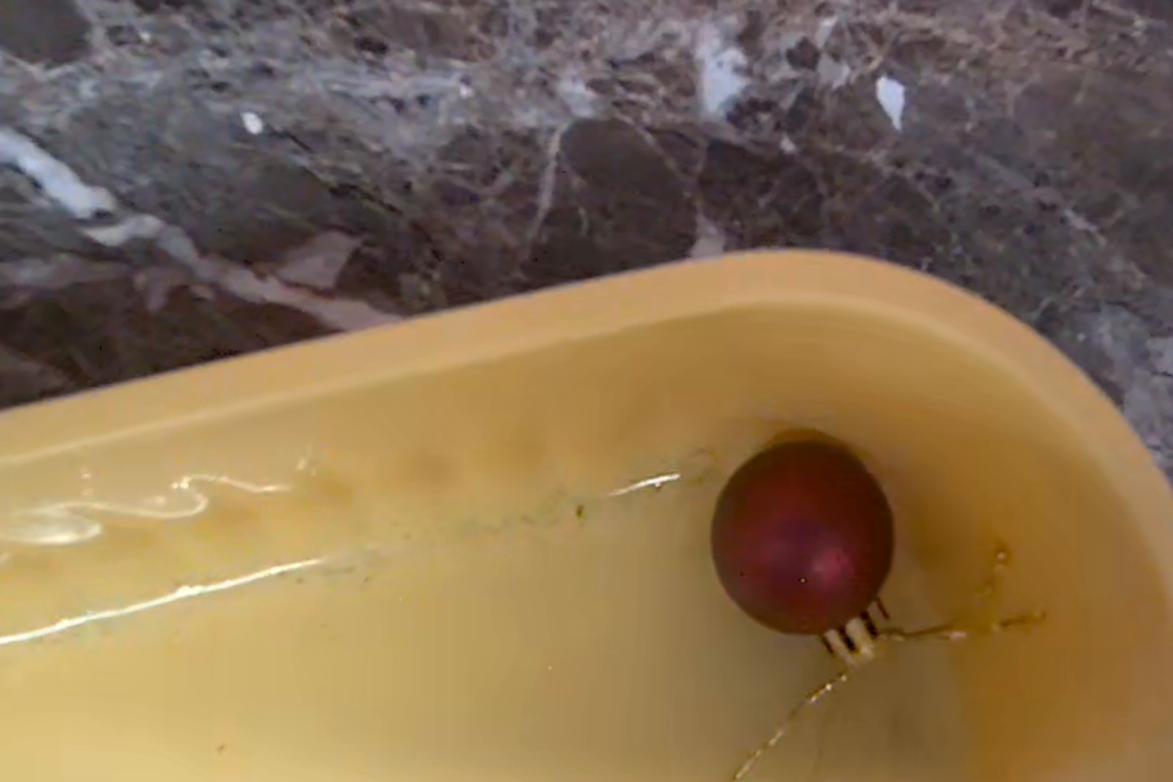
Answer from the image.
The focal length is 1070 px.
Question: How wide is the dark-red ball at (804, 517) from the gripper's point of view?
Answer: To grasp the dark-red ball at (804, 517), the gripper must open about 2.7 centimetres.

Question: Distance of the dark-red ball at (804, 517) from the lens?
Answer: The estimated depth of the dark-red ball at (804, 517) from the camera is 15.7 centimetres.

